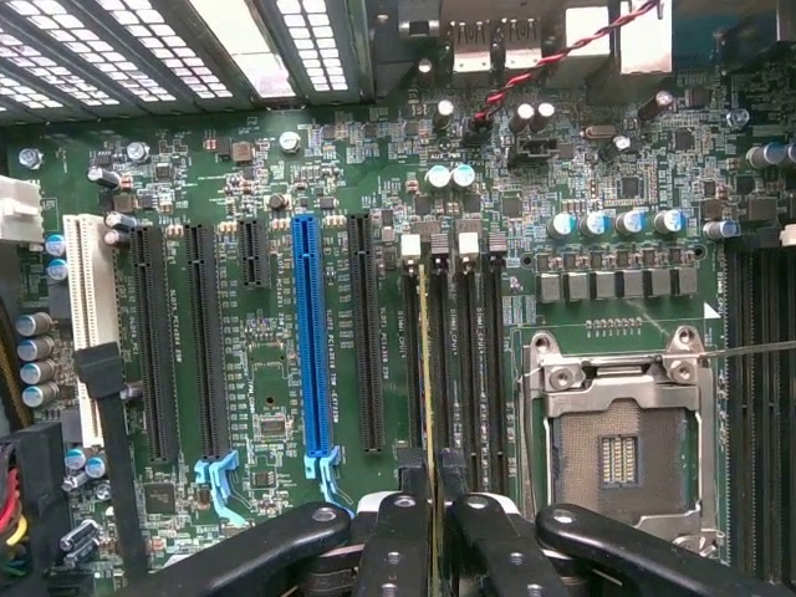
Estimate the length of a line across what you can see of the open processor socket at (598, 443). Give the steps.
Real size ≈ 7.3 cm
Edges: (527, 446), (713, 439)
Size in the image = √((713 − 527)² + (446 − 439)²) = 186 px
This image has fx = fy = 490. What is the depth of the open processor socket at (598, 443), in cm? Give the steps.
Depth = focal length × real size / size in the image = 490 × 7.3 / 186 = 19.2 cm
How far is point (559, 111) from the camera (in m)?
0.185
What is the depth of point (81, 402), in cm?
17.7
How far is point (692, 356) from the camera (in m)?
0.184
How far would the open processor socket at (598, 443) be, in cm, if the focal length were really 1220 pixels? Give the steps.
Depth = focal length × real size / size in the image = 1220 × 7.3 / 186 = 47.9 cm
